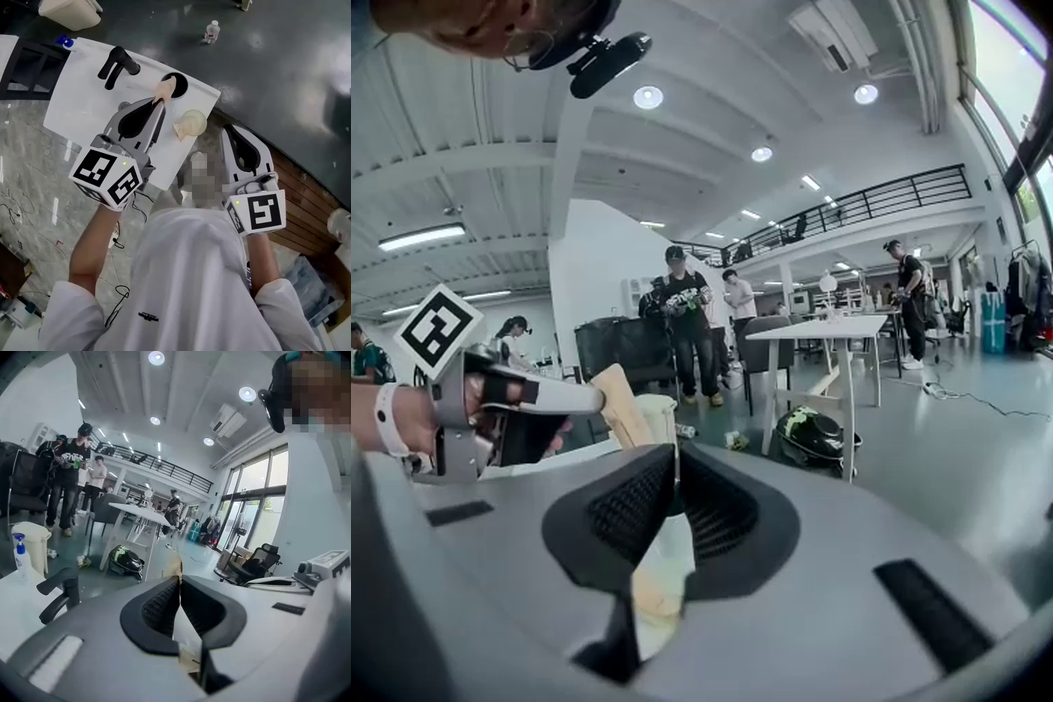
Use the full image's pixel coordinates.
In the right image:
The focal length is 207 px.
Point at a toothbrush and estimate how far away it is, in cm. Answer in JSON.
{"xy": [612, 409], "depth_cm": 19.1}
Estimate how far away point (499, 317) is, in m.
3.74
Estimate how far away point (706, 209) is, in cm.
649.6
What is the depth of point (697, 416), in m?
1.76
